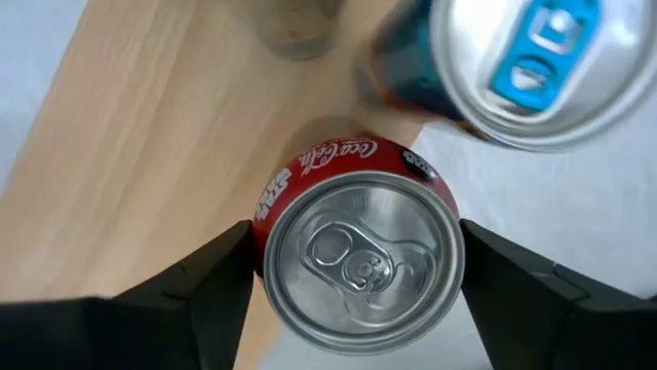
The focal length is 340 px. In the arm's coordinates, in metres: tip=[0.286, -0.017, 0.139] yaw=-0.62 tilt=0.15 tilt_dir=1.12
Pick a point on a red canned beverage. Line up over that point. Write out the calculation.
Red canned beverage: at (359, 237)
Going straight down, the gripper lands at: (360, 241)
Error right in the image ≈ -0.001 m
Error up in the image ≈ 0.009 m
Image right, in the arm's axes = (cos(yaw), sin(yaw)) = (cos(-0.62), sin(-0.62)) = (0.814, -0.581)
Image up, in the arm's axes = (-sin(yaw), cos(yaw)) = (0.581, 0.814)
Move = error right × image right + error up × image up = -0.001 × (0.814, -0.581) + 0.009 × (0.581, 0.814) = (0.004, 0.008) m
New position = tip + move = (0.286, -0.017) + (0.004, 0.008) = (0.290, -0.009) m
Length of the move = √(0.004² + 0.008²) = 0.009 m
Lined up to begin with (within 0.02 m)? 0.009 < 0.02, so yes
